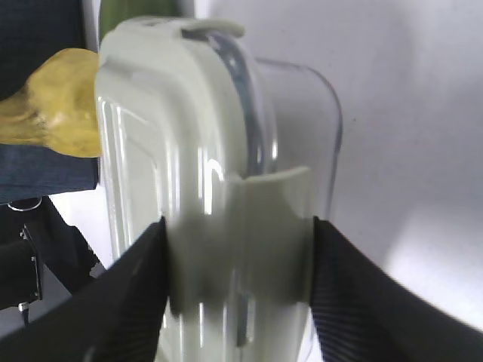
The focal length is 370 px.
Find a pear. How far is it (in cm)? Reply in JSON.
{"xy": [56, 102], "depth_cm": 22.7}
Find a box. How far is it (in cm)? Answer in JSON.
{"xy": [189, 151], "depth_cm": 9.1}
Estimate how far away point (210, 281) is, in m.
0.10
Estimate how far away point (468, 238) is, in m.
0.12
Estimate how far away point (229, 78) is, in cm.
9.0
